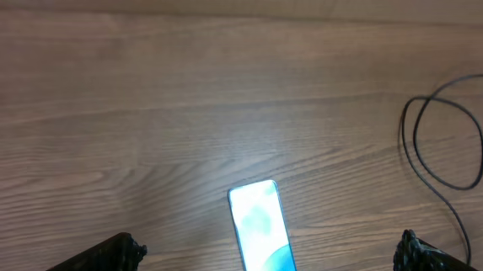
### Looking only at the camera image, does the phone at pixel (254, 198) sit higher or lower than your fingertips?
Higher

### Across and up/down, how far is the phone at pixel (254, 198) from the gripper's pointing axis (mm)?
Left by 24 mm and down by 175 mm

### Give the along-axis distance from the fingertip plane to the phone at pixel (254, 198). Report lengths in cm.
About 27.4 cm

